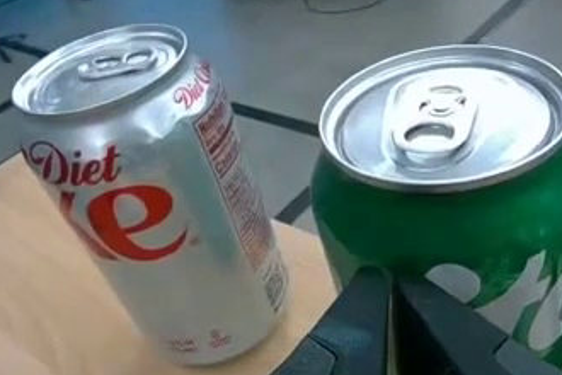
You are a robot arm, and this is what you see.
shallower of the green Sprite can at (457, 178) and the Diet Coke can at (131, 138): The green Sprite can.
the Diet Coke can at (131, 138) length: 5.1 inches.
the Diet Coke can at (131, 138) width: 2.3 inches.
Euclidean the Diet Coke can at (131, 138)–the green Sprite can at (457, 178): 3.9 inches.
